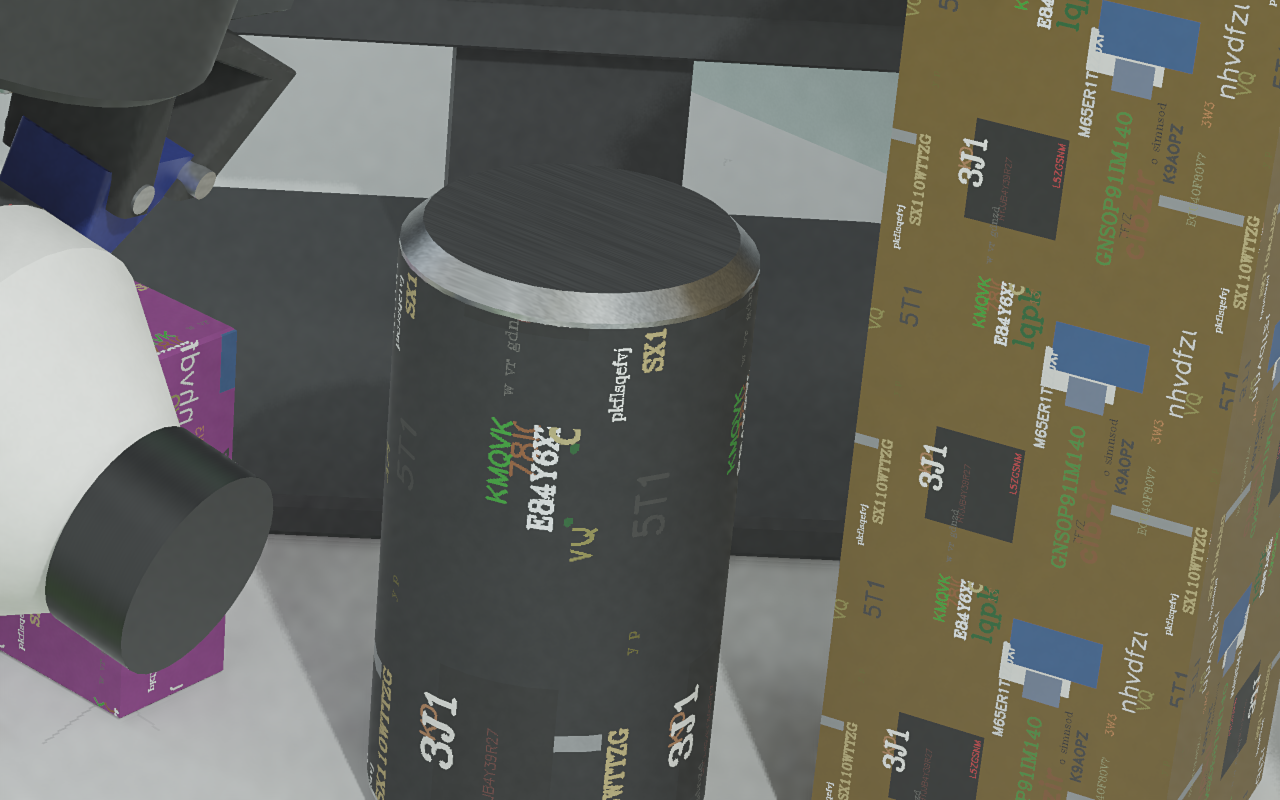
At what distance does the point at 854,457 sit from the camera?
0.702 m

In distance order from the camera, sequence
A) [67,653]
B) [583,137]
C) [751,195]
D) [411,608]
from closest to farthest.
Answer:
[411,608], [67,653], [583,137], [751,195]

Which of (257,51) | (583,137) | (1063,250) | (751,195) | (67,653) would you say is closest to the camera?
(257,51)

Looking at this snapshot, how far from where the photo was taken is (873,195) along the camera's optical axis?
1.040 meters

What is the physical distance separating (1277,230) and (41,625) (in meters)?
0.267

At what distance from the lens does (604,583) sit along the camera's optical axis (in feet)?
2.289

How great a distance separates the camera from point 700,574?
71.1 centimetres

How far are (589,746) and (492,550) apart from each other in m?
0.044

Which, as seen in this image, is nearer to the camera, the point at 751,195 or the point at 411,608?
the point at 411,608

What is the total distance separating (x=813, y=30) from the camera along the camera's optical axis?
2.890ft

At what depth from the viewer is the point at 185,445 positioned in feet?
1.633

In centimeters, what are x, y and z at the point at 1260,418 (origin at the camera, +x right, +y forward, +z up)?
(11.1, 68.9, -0.3)

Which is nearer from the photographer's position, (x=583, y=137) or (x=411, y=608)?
(x=411, y=608)

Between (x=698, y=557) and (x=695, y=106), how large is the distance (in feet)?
1.297

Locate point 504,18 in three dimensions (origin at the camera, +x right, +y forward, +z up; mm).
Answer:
(-31, 875, 87)

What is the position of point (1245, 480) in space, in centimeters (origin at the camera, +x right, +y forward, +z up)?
(10.9, 69.1, -1.4)

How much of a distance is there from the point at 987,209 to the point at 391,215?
0.329m

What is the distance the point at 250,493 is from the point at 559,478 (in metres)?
0.190

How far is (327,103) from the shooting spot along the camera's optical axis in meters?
1.067

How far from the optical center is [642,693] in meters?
0.712

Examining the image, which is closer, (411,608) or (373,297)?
(411,608)

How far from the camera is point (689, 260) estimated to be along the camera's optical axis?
0.691m

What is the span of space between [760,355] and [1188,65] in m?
0.286
